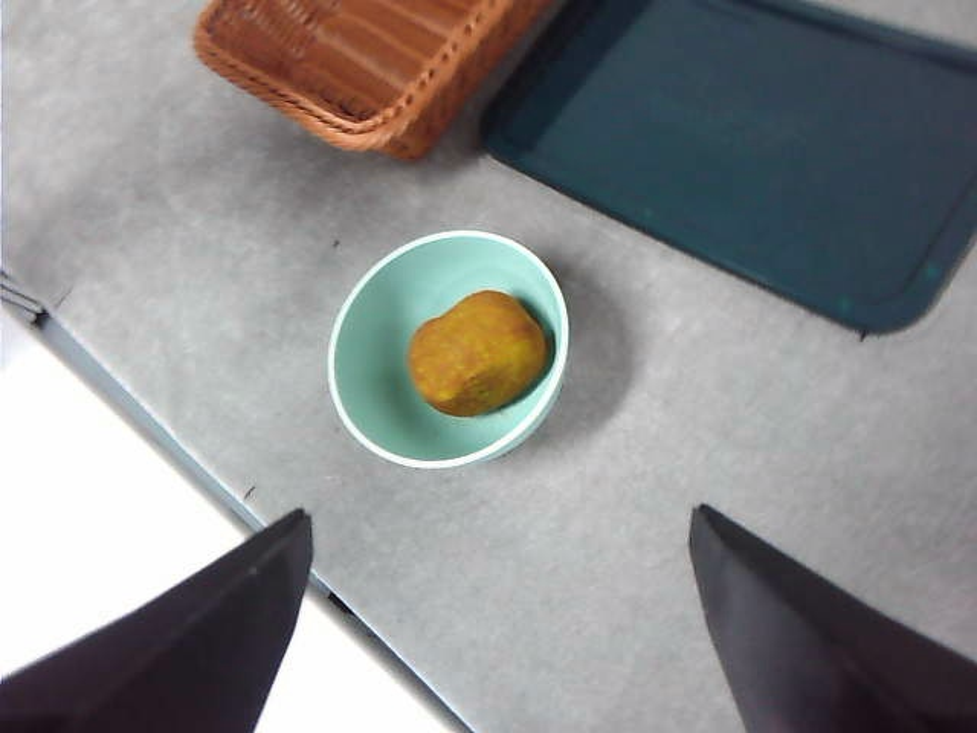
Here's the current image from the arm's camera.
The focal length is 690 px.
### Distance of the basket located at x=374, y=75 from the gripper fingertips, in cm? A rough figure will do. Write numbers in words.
Forty-two centimetres

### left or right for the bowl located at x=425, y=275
Left

